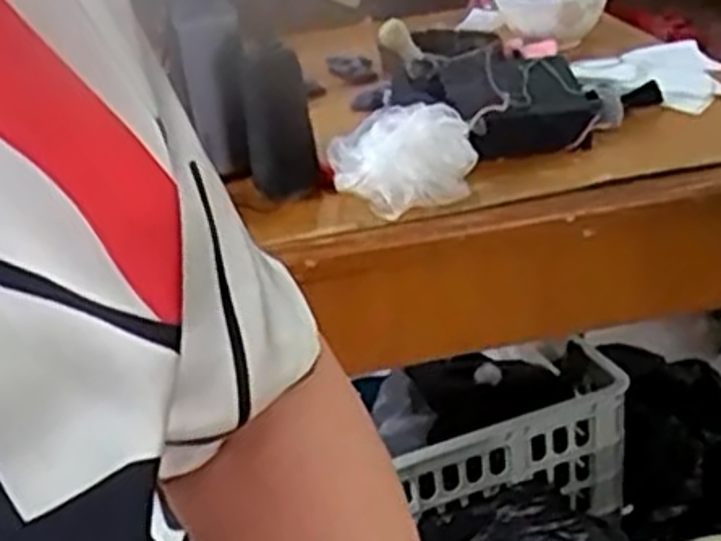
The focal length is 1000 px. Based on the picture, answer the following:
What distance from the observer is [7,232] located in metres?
0.224

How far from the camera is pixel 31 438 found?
223 millimetres

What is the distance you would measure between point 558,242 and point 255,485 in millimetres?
377

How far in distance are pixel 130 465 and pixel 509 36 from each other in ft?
2.790

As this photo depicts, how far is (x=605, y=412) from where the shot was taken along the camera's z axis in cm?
101.4

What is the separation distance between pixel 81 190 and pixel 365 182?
44.9 centimetres

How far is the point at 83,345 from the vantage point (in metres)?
0.233

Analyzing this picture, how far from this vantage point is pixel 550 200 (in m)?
0.686

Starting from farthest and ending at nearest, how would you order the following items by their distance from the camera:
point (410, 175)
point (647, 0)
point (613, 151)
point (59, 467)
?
point (647, 0), point (613, 151), point (410, 175), point (59, 467)

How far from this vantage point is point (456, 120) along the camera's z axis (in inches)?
27.54

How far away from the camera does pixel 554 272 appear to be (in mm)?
700

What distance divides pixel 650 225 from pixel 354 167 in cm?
20.7

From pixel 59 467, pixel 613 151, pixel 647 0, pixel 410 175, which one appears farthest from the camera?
pixel 647 0

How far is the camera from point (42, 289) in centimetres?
22.8

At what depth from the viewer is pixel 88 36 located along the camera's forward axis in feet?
0.790

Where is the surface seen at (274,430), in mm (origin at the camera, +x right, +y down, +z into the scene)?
(-32, 59, 373)

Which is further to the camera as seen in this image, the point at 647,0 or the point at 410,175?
the point at 647,0

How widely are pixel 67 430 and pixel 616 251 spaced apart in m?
0.515

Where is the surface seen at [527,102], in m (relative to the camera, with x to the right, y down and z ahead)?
(0.129, -0.129, 0.770)

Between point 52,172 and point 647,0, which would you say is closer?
point 52,172

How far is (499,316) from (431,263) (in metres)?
0.066

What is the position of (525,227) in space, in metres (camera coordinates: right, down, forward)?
(0.114, -0.029, 0.686)

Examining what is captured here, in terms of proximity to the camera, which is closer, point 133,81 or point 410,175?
point 133,81
